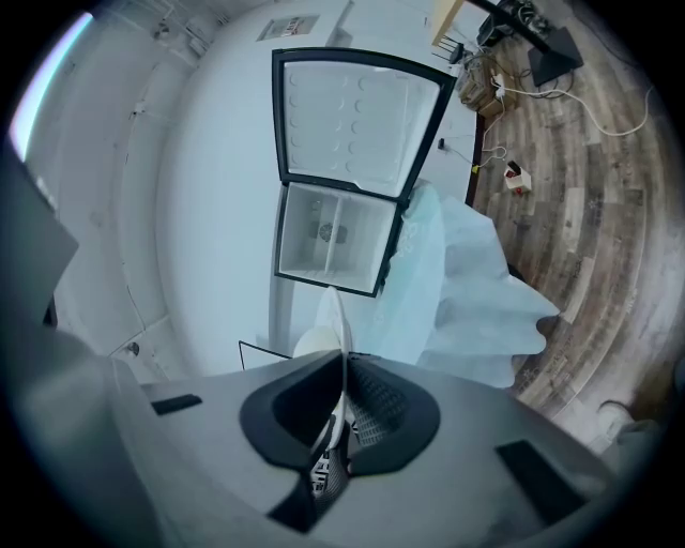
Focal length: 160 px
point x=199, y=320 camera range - 1383 mm
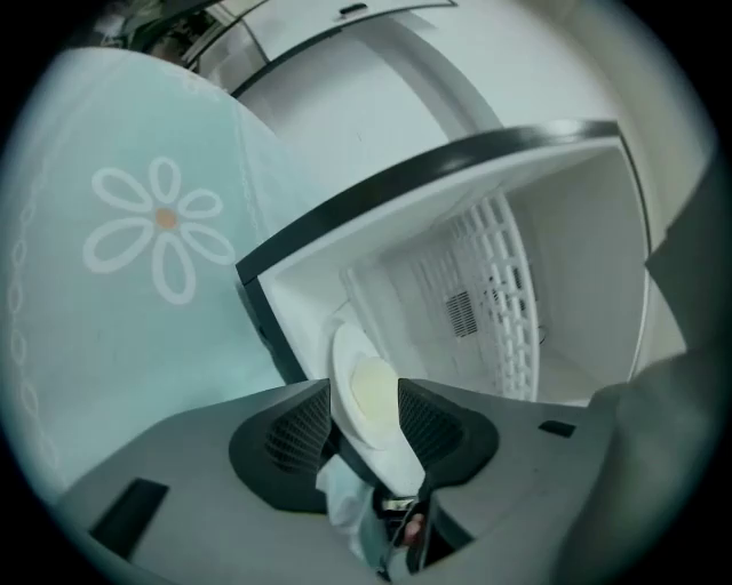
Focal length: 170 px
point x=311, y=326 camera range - 160 mm
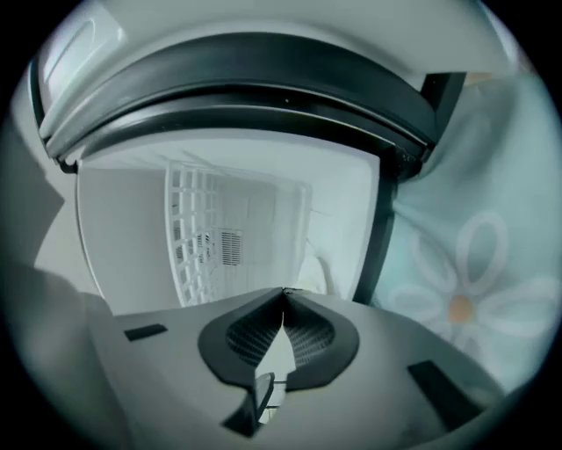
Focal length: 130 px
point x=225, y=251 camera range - 314 mm
